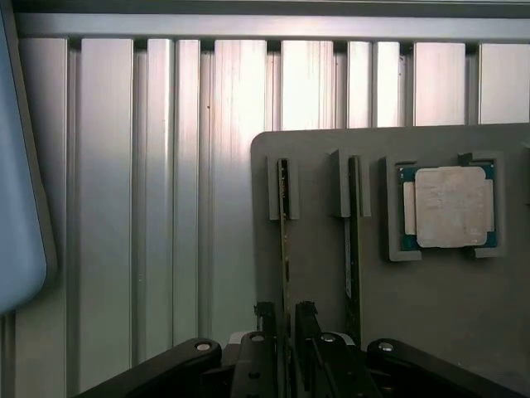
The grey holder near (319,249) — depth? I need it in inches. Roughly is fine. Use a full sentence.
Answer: The camera is separated from the grey holder near (319,249) by 7 in.
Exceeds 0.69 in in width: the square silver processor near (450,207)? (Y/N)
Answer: Y.
